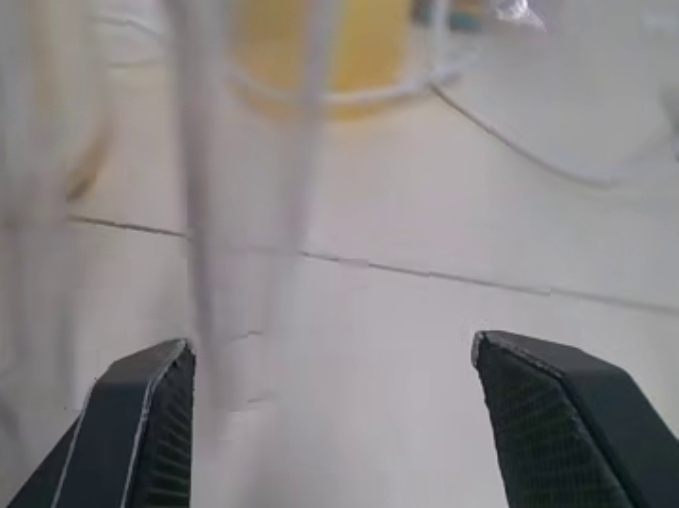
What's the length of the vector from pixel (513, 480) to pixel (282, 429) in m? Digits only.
0.144
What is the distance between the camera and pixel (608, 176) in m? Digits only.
0.360
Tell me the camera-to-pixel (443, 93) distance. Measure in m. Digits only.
0.400
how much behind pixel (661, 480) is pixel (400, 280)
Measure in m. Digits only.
0.224
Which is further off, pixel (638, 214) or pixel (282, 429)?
pixel (638, 214)
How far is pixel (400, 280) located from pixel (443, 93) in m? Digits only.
0.148
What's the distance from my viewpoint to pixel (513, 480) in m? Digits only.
0.090
